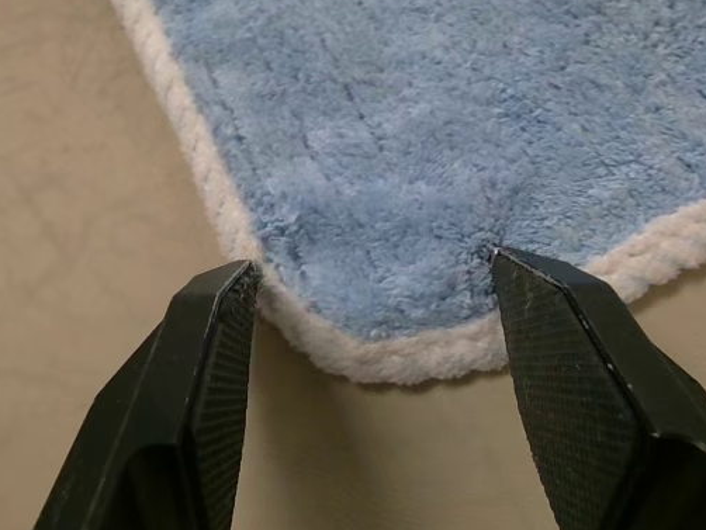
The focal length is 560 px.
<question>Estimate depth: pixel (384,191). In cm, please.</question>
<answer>10.8</answer>
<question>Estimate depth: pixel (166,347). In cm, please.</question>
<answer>7.0</answer>
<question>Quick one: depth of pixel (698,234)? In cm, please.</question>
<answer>10.8</answer>
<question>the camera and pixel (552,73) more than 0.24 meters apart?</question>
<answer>No.</answer>
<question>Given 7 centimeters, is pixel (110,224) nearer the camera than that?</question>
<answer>No.</answer>
